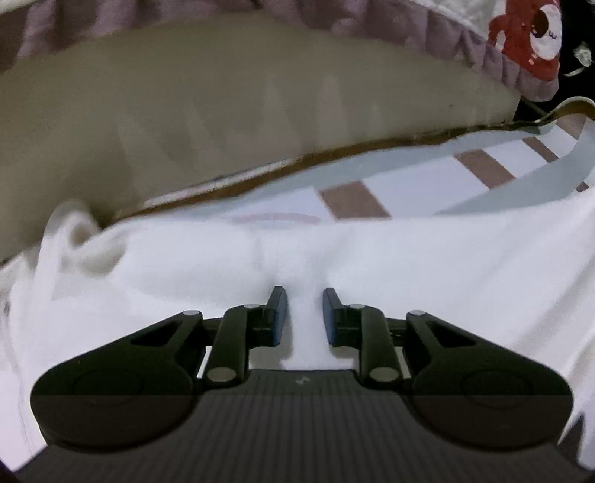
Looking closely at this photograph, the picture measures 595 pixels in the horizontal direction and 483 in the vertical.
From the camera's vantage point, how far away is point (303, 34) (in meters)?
0.183

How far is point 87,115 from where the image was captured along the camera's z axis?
158 millimetres

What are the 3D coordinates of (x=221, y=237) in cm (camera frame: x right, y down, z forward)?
(-5.3, 0.5, 18.1)

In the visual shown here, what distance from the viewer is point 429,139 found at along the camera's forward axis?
322mm

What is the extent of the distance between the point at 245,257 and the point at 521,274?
226mm

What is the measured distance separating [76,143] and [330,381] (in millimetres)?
248

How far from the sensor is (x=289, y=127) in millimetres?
248

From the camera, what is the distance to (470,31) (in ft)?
0.627

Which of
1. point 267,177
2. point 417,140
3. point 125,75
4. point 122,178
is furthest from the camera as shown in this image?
point 417,140

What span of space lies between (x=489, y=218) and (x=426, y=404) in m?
0.239

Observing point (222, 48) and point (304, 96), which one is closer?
point (222, 48)

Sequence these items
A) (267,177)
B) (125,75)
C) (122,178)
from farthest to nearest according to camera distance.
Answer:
(267,177) > (122,178) > (125,75)

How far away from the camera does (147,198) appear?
0.782ft

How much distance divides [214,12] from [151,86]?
73 mm

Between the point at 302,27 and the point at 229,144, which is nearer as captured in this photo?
the point at 302,27

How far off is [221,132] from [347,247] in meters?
0.144

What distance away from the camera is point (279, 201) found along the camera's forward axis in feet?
0.795

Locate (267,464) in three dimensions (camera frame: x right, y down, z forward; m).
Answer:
(-0.006, 0.040, 0.035)

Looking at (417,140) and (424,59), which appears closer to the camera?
(424,59)

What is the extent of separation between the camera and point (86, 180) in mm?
194

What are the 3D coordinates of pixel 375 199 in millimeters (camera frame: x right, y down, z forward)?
(67, -28, 244)

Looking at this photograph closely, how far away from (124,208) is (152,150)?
0.069 m

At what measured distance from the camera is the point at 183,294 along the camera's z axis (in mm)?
157
